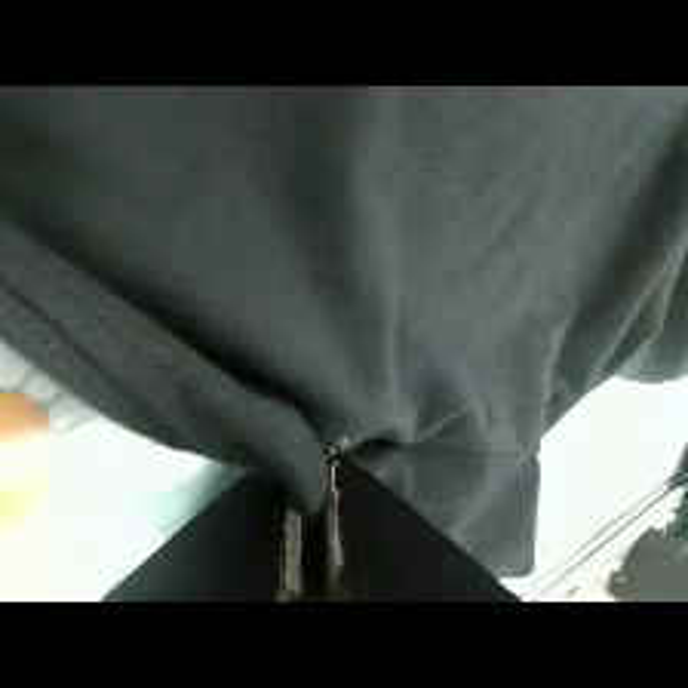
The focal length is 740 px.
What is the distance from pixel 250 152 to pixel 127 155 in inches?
1.14

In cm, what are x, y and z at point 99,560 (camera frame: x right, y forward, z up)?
(-5.3, 17.5, -4.9)

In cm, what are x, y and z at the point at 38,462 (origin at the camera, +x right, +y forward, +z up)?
(-5.8, 15.1, -2.2)

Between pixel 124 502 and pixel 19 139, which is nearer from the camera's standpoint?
pixel 19 139

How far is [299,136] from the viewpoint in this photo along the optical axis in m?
0.163

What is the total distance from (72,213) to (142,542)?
3.40 inches

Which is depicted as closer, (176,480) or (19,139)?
(19,139)

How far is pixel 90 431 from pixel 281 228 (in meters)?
0.062

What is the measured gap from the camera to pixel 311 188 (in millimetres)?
172

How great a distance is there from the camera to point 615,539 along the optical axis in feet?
1.713

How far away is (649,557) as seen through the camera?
54.7 cm

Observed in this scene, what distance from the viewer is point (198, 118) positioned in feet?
0.475

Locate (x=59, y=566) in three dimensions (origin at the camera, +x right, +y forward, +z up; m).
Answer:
(-0.059, 0.168, -0.048)

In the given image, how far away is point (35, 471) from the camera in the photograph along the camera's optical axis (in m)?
0.151

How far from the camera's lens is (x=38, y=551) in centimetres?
16.1

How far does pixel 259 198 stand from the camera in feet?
0.540

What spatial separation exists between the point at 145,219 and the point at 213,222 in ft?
0.053

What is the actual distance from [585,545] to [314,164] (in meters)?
0.410

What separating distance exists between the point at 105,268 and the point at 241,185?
0.035 m

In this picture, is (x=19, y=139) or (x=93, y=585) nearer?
(x=19, y=139)

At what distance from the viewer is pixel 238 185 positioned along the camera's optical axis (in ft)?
0.521
